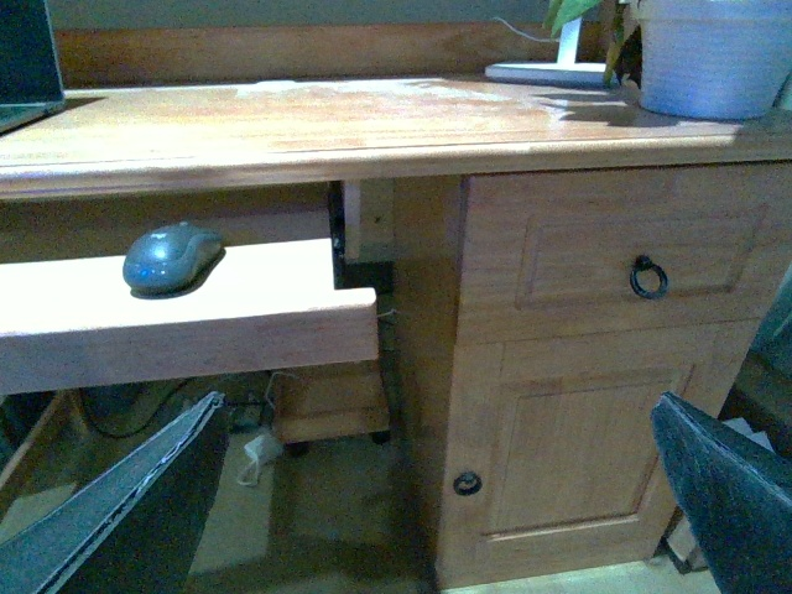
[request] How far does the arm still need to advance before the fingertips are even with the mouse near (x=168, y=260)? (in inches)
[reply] That'd be 9.4 inches.
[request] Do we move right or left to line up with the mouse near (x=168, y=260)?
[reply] Going by the photo, left.
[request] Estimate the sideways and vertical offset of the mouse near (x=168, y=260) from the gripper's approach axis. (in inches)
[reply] Move 6.7 inches left and 3.1 inches down.
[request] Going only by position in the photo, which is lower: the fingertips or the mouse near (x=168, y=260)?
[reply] In the photo, the fingertips appear lower than the mouse near (x=168, y=260).
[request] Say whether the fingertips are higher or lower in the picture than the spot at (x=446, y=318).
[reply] The fingertips are lower in the picture.
